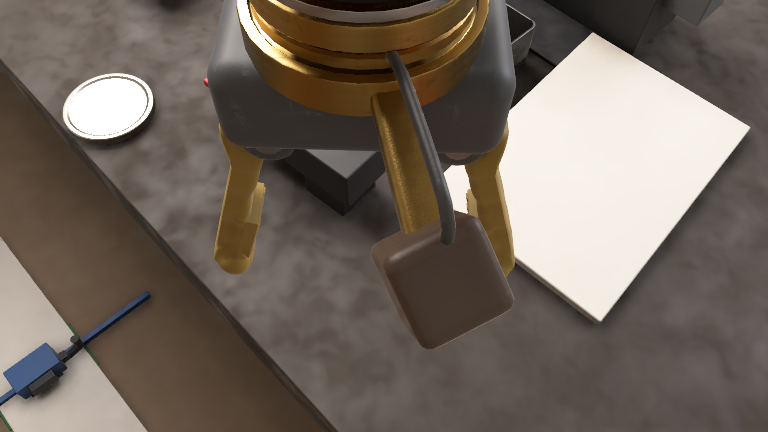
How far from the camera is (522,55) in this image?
0.722 metres

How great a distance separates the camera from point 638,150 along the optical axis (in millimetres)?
661

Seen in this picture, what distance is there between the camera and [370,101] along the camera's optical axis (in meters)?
0.165

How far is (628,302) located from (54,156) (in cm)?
142.4

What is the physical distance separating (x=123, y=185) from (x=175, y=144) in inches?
2.66

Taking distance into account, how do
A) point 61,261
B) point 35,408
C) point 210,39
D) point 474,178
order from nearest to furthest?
point 474,178 < point 210,39 < point 35,408 < point 61,261

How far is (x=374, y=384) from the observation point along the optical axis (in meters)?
0.540

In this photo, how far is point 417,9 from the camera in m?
0.149

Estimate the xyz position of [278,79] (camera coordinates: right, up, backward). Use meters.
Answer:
(-0.028, 0.036, -0.169)

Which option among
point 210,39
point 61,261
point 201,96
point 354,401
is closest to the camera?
point 354,401

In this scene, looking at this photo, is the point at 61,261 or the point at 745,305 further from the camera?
the point at 61,261

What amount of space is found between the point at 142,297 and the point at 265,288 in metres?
0.865

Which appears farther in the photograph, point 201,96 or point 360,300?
point 201,96

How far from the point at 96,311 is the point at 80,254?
150 millimetres

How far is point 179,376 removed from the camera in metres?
1.274

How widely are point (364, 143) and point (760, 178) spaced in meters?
0.609

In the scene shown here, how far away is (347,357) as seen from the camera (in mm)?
553

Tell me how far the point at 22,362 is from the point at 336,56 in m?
1.315

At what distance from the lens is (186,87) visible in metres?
0.716

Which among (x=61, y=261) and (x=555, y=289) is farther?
(x=61, y=261)

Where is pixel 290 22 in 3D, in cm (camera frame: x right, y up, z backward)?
(-2.2, 4.6, -15.3)

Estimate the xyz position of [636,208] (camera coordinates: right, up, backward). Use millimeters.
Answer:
(244, 7, -625)

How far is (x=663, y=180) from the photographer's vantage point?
64.4cm
